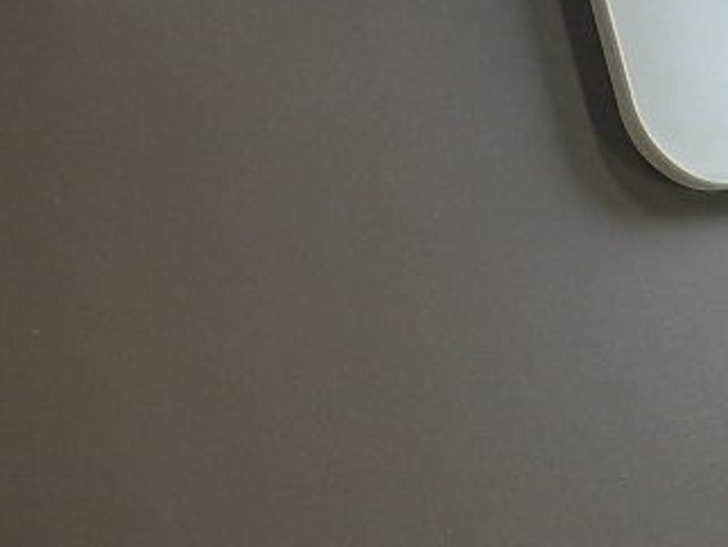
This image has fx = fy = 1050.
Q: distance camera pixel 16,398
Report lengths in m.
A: 0.282 m, roughly.
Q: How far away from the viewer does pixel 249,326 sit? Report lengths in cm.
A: Roughly 31.6 cm from the viewpoint.
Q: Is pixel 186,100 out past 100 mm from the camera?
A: Yes
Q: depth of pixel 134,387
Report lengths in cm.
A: Maybe 29.6 cm.
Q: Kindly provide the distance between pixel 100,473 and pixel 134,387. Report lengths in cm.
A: It comes to 2.6 cm.
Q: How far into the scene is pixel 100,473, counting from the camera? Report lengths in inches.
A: Close to 11.2 in.
